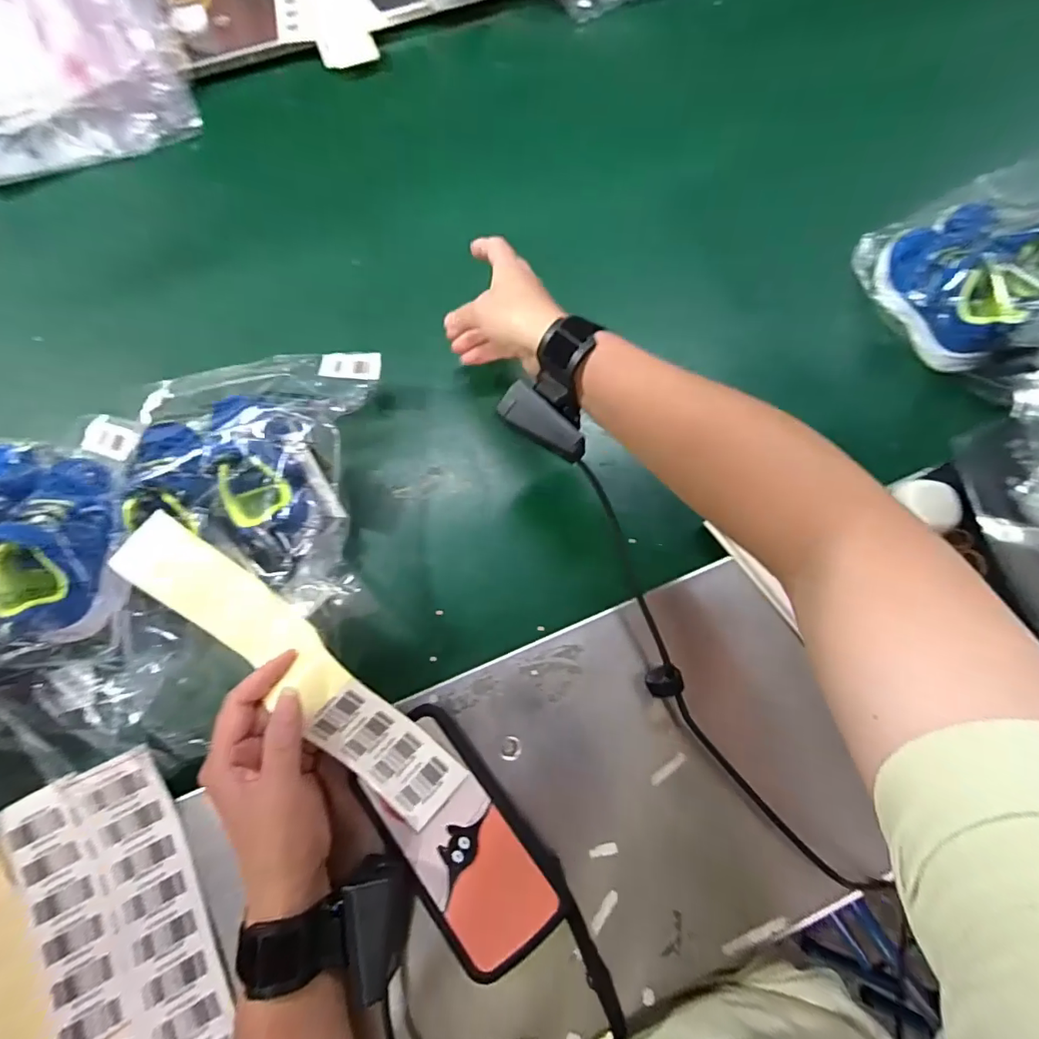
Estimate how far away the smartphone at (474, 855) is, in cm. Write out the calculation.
Edges: (410, 712), (548, 935)
Physical size parallel to the image plane: about 18.2 cm
Apparent size = sqrt((548 - 410)^2 + (935 - 712)^2) = 262 px
Focal length: about 500 px
Depth = focal length * physical size / apparent size = 500 * 18.2 / 262 = 34.7 cm
